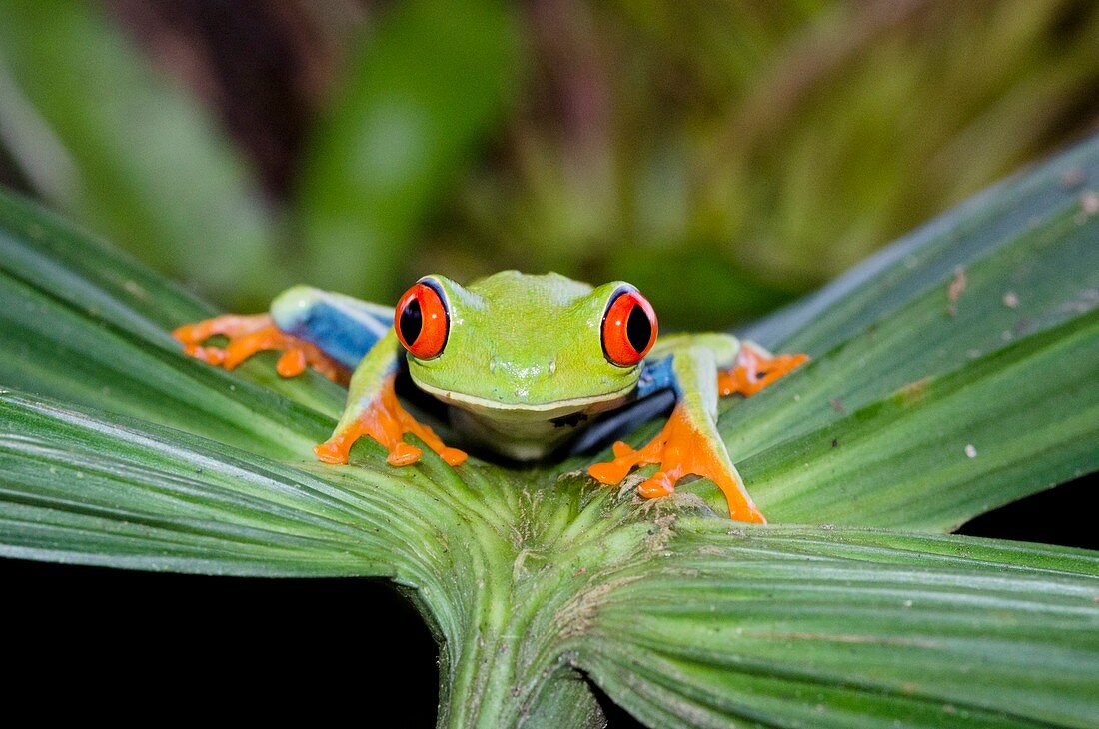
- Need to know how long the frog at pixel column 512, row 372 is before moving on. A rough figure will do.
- It's about 2 in long.
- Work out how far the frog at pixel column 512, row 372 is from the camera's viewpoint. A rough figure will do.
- I'd estimate 5 in.
